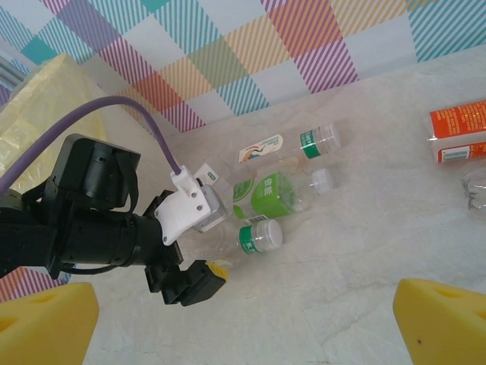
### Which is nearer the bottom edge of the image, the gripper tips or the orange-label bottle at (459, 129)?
the gripper tips

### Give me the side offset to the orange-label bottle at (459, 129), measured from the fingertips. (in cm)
right: 22.1

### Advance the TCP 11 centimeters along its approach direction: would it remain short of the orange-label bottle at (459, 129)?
yes

